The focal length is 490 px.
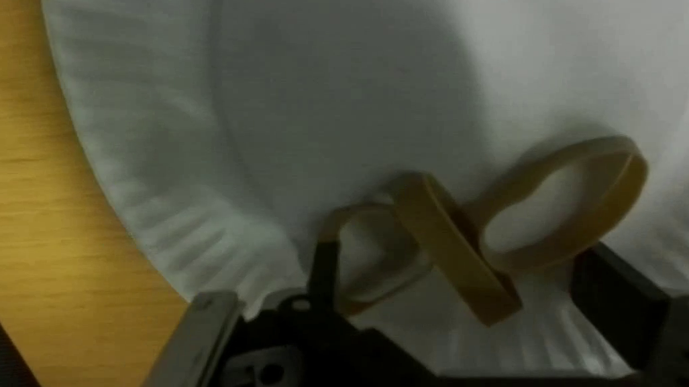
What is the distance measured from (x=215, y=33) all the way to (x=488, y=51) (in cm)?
7.9

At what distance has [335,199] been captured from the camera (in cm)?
16.4

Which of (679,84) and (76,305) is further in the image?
(76,305)

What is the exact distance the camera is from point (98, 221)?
0.638 feet

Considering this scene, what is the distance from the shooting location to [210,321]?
4.26 inches

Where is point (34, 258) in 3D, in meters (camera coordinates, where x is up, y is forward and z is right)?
(-0.027, 0.209, -0.127)

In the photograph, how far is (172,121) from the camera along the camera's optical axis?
15.8cm

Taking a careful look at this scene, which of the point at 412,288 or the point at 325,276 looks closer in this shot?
the point at 325,276

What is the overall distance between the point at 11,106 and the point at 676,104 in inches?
8.35

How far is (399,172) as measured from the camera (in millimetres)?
155

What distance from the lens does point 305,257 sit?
17.4cm

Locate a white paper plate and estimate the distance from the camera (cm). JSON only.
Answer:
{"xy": [143, 138], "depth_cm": 16.0}

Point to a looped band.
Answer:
(563,241)

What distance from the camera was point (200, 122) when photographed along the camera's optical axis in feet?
0.519

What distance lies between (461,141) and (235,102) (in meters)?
0.071

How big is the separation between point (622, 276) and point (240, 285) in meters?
0.122

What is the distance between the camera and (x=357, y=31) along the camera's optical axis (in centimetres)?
14.1

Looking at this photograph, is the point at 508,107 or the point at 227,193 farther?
the point at 227,193

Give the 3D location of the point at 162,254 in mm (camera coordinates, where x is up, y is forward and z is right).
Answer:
(-21, 173, -63)
